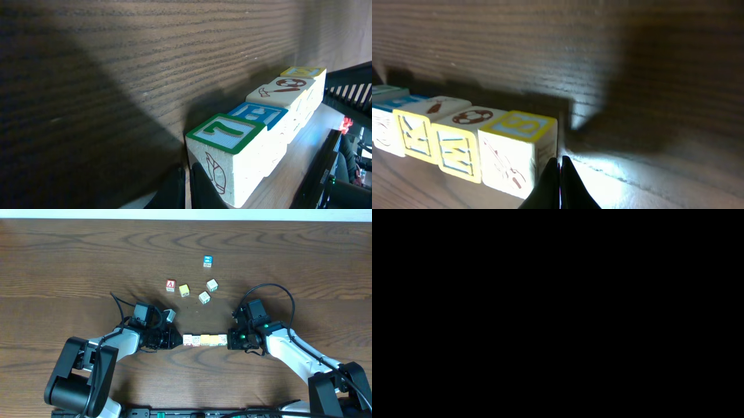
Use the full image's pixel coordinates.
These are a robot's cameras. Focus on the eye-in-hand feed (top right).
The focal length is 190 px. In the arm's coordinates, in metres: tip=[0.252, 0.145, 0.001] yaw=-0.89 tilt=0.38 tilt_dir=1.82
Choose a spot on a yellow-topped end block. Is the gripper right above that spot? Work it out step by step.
Yellow-topped end block: pixel (520, 130)
Where the gripper would land: (564, 157)
Gap right in the image: about -0.015 m
Gap up in the image: about 0.023 m
Image right, in the arm's axes = (cos(yaw), sin(yaw)) = (cos(-0.89), sin(-0.89)) = (0.629, -0.777)
Image up, in the arm's axes = (-sin(yaw), cos(yaw)) = (0.777, 0.629)
Move = gap right * image right + gap up * image up = -0.015 * (0.629, -0.777) + 0.023 * (0.777, 0.629) = (0.008, 0.026) m
Goal = tip + move = (0.252, 0.145) + (0.008, 0.026) = (0.260, 0.171) m
Length of the move = sqrt(0.008^2 + 0.026^2) = 0.027 m
Lined up (within 0.02 m)? 0.027 >= 0.02, so no
